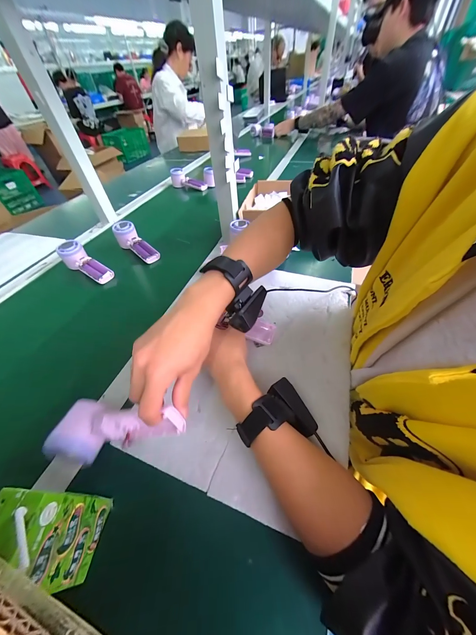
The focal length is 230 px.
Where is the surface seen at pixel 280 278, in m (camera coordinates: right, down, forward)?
(0.089, -0.082, 0.471)

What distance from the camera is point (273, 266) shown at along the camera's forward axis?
0.342m

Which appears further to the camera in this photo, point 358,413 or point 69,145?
point 69,145

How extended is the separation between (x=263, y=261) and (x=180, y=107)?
1.583 metres

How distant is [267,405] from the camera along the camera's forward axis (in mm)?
244

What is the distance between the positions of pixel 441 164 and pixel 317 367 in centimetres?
25.6

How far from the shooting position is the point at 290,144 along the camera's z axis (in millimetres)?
1490

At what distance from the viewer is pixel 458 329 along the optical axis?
17.9cm

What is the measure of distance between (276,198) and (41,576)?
2.667 ft

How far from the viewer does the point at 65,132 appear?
0.569 m

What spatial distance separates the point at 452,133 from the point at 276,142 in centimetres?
155.3

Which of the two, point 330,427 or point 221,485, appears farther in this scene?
point 330,427

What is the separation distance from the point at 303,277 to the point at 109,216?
0.654m

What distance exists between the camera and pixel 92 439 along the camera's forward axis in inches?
10.46

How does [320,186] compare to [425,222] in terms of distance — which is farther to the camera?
[320,186]

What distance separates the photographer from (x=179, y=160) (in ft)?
3.996

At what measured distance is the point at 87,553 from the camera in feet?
0.732

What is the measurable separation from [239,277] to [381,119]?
1.495 m

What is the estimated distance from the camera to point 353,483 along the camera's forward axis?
21.3 centimetres

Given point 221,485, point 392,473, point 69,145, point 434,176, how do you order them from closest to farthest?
1. point 392,473
2. point 434,176
3. point 221,485
4. point 69,145

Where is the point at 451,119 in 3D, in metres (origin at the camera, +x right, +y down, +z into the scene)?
(0.188, -0.175, 0.200)

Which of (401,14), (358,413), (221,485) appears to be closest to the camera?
(221,485)

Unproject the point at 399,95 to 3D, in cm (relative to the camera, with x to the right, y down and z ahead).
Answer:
(78.4, -107.6, 109.9)
